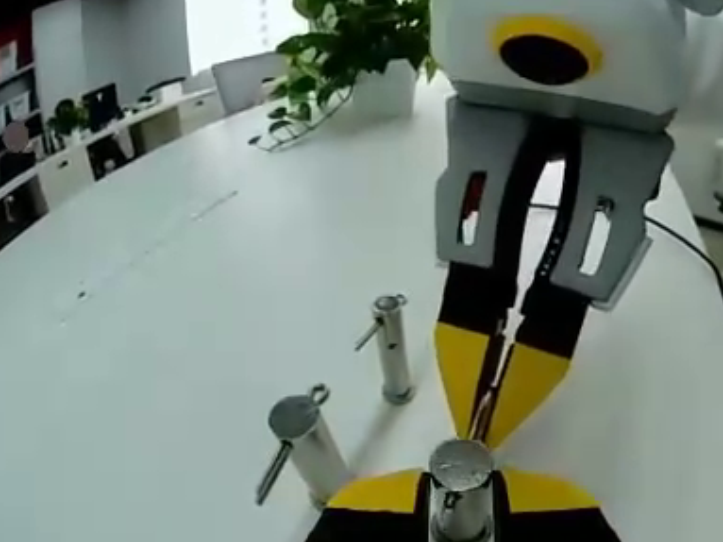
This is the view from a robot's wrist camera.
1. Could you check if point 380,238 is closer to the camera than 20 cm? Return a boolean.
False
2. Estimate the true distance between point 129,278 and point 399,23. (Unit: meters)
~0.645 m
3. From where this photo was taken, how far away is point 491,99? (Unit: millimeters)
~118 mm
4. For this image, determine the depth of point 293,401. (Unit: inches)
~5.5 in
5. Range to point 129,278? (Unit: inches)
~14.9 in
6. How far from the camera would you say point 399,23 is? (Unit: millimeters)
~676 mm
